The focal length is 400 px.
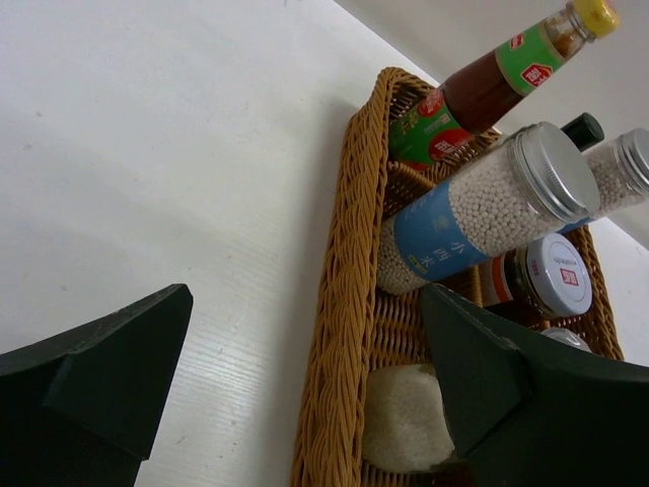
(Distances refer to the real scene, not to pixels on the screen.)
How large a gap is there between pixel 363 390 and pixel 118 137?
8.53 inches

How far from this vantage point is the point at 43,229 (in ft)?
0.690

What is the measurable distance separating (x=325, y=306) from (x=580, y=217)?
0.158 meters

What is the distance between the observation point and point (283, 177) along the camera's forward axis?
314 mm

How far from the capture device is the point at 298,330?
0.876ft

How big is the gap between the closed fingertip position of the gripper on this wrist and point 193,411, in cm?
11.5

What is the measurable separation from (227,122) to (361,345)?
199 millimetres

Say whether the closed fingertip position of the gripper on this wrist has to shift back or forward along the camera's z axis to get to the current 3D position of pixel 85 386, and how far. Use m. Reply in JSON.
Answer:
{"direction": "back", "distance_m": 0.065}

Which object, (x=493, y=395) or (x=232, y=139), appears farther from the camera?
(x=232, y=139)

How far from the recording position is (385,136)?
0.303 m

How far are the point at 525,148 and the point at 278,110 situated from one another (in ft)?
0.683

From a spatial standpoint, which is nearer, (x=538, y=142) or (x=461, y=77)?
(x=538, y=142)

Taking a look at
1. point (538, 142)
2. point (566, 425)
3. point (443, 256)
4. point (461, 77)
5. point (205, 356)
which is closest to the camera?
point (566, 425)

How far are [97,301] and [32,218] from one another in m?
0.057

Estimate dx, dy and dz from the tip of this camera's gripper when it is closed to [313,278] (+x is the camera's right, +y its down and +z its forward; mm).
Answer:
(2, 5, 141)

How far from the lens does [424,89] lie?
36.4 cm

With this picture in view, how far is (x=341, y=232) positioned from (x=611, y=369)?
9.10 inches

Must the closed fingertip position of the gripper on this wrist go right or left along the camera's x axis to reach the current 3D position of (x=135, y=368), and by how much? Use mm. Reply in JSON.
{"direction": "left", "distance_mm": 45}

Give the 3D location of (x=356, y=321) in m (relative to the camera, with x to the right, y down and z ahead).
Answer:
(0.021, 0.039, 0.216)

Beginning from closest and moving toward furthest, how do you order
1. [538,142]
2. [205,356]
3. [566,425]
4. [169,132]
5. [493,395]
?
[566,425] < [493,395] < [538,142] < [205,356] < [169,132]

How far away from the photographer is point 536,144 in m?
0.202

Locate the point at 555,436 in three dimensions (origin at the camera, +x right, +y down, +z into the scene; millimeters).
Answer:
(40, 32, 66)

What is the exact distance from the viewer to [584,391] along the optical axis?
58mm

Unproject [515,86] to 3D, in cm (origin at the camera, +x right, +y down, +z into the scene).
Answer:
(14.1, -11.5, 27.8)

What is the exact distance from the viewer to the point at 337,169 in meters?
0.349

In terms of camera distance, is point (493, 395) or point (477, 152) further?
point (477, 152)

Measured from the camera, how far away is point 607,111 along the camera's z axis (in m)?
0.536
